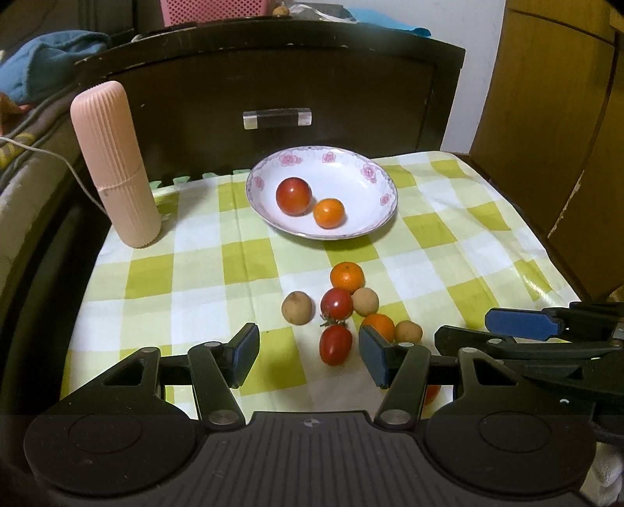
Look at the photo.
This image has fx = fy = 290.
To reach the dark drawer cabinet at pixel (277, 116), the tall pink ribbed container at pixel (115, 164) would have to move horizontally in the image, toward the right.
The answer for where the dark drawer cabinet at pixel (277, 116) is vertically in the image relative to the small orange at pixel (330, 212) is up.
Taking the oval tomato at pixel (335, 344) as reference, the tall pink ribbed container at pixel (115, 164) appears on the left side in the photo.
